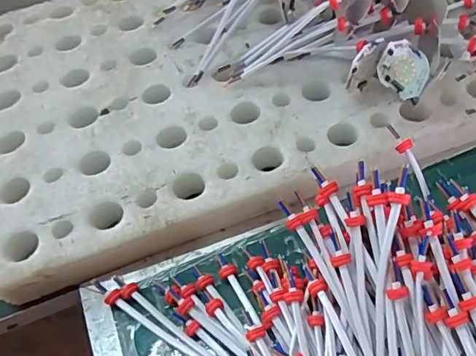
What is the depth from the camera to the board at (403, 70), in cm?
41.4
